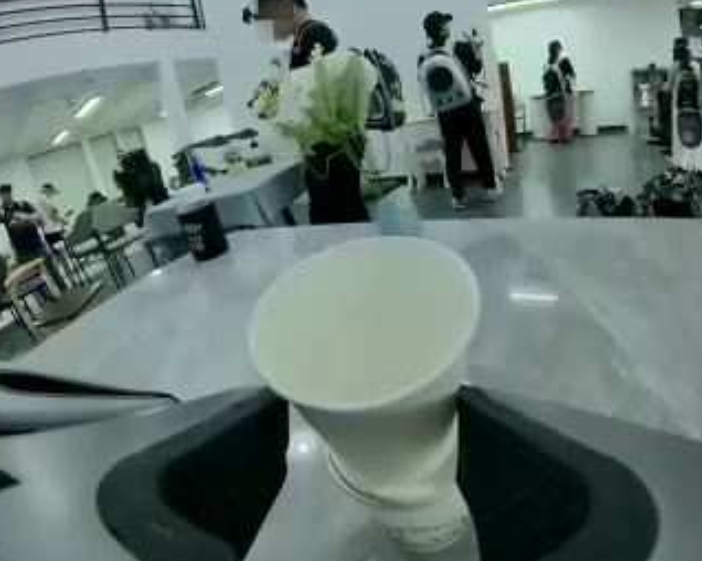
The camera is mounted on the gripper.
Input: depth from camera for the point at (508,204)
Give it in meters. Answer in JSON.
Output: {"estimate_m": 2.53}
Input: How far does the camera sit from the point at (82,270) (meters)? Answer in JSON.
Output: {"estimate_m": 2.81}
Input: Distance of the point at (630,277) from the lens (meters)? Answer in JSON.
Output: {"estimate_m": 0.31}
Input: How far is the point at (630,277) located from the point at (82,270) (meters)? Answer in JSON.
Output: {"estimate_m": 3.85}
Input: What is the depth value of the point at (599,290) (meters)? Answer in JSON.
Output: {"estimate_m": 0.31}
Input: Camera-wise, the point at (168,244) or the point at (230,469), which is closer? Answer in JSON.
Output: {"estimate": "point at (230,469)"}
